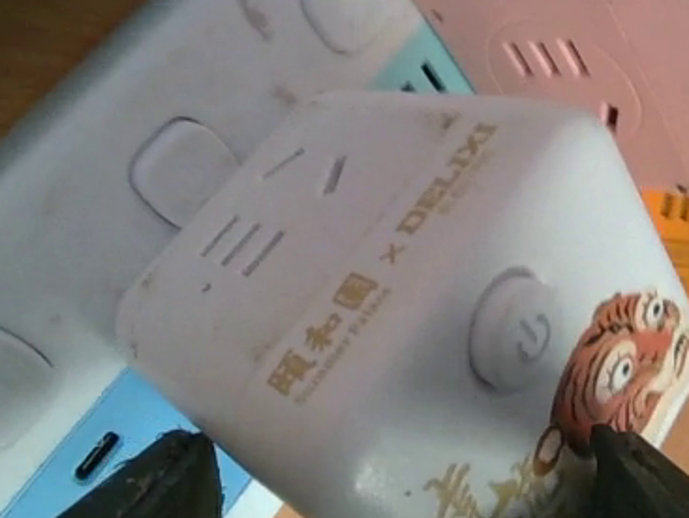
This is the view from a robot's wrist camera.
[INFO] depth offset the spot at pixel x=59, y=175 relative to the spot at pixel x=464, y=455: 28 mm
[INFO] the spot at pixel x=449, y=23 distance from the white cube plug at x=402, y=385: 82 mm
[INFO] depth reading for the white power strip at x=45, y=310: 110 mm
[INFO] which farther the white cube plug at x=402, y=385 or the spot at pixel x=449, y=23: The spot at pixel x=449, y=23
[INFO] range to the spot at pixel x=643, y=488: 74 mm
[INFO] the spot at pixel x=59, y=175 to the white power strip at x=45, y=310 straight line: 20 mm
